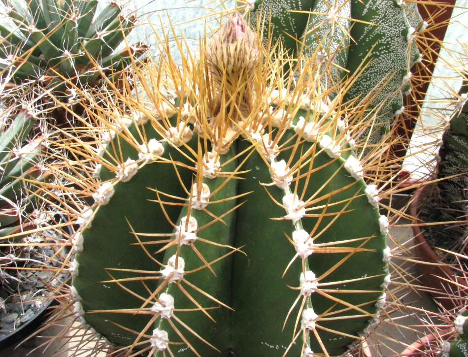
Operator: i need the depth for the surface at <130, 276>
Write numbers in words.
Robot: twenty-seven centimetres
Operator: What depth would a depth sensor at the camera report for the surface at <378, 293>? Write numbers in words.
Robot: twenty-eight centimetres
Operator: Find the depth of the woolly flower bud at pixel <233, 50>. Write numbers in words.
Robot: twenty-five centimetres
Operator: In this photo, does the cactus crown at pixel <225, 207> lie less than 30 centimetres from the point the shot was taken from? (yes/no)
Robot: yes
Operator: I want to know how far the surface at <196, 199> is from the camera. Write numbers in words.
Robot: twenty-four centimetres
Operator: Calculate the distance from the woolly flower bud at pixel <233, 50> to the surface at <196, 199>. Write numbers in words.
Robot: six centimetres
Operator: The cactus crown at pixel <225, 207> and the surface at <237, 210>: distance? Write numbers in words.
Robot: one centimetre
